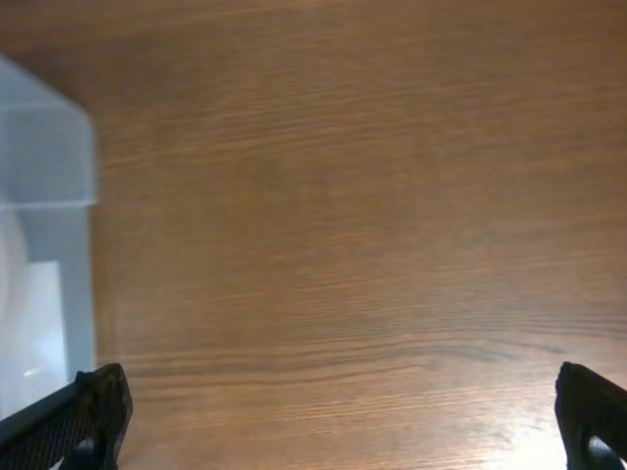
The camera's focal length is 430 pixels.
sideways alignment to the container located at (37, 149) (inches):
left 9
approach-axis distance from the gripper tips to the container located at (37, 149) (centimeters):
24
